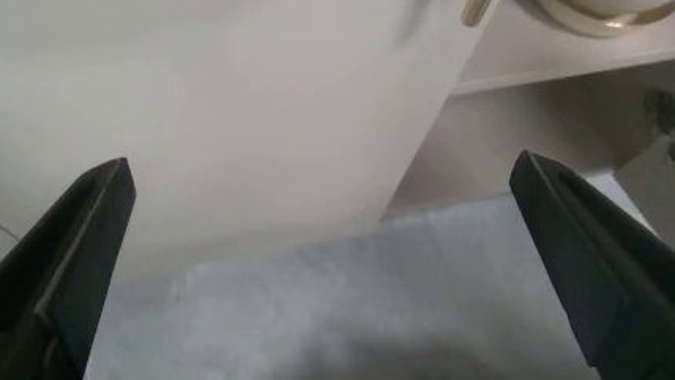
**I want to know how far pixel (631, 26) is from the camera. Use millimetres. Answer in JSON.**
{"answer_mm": 496}

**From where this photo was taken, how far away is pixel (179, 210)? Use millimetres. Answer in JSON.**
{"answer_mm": 487}

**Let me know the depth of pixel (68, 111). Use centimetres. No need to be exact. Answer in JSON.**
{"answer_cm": 30}

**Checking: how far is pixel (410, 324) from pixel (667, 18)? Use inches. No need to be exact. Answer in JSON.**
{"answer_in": 19}

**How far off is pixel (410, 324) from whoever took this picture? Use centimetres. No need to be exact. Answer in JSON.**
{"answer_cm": 78}

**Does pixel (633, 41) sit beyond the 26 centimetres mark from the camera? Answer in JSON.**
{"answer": true}

